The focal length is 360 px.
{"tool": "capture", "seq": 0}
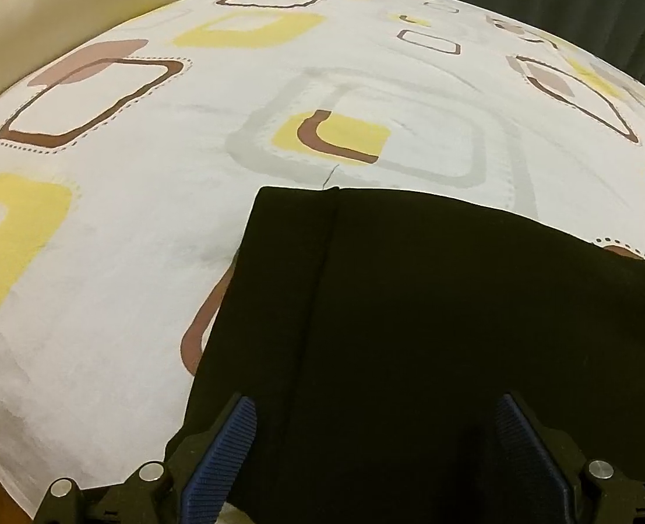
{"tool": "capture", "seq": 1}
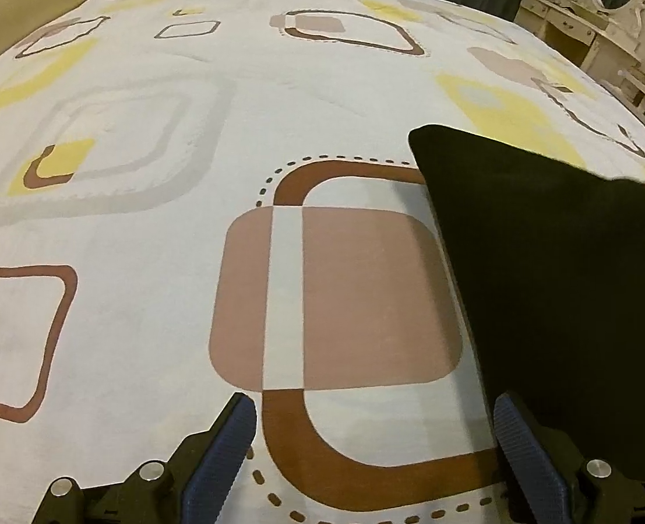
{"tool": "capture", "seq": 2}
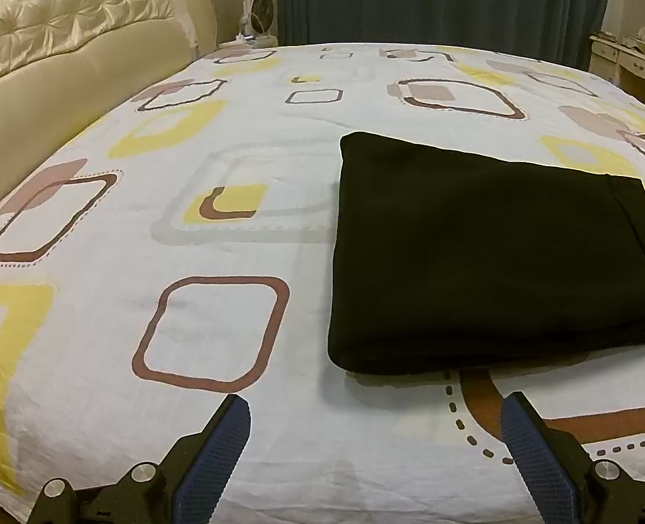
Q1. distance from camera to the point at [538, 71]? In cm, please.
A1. 98.5

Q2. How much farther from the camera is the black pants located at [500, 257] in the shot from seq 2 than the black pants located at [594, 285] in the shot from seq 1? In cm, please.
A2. 5.6

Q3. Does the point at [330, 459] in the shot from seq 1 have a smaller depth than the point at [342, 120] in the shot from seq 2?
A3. yes

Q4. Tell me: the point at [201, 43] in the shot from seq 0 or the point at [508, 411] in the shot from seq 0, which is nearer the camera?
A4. point at [508, 411] in the shot from seq 0

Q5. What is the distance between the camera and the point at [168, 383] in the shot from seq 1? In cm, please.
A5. 14.8

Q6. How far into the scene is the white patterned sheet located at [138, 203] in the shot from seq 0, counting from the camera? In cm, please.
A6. 22.1

